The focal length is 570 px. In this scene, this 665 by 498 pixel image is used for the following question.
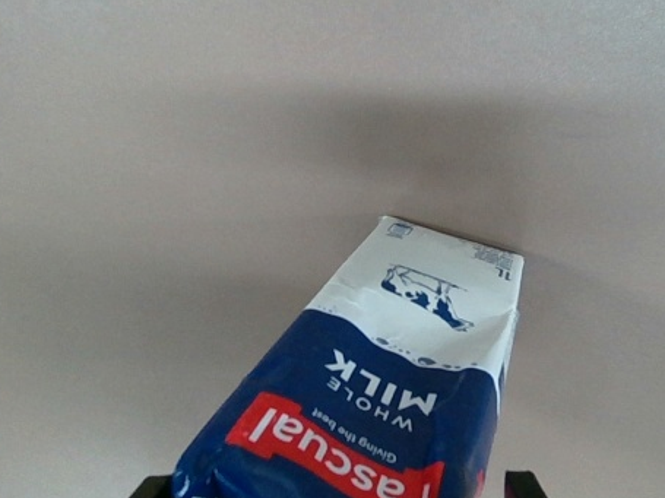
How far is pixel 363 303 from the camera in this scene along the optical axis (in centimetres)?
20.0

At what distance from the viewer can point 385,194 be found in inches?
11.20

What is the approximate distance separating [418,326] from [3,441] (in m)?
0.395

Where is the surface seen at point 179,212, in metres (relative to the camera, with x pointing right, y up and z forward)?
(-0.085, 0.020, 0.327)

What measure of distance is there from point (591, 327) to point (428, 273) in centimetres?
10.2

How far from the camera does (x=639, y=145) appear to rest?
23.9 cm

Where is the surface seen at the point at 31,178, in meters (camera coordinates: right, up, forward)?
(-0.178, 0.041, 0.352)

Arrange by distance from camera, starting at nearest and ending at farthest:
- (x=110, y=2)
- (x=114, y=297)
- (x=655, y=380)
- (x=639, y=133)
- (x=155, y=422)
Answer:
1. (x=639, y=133)
2. (x=655, y=380)
3. (x=110, y=2)
4. (x=114, y=297)
5. (x=155, y=422)

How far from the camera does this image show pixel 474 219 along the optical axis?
0.899 ft

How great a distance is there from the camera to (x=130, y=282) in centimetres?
35.4

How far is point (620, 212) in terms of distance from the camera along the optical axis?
0.821ft

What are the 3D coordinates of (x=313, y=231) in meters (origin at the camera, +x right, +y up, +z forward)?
(-0.009, 0.009, 0.304)

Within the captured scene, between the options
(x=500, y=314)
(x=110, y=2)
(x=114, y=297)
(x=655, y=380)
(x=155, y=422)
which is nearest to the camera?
(x=500, y=314)

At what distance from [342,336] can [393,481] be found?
5.6 centimetres

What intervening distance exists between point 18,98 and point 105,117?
57 millimetres

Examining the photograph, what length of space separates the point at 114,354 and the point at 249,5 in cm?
23.4

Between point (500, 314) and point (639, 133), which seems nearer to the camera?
point (500, 314)

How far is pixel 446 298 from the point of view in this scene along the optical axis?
215 mm

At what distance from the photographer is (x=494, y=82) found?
25.2cm

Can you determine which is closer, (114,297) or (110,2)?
(110,2)

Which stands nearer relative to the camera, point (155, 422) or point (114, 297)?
point (114, 297)

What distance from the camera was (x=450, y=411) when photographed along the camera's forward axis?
6.16 inches
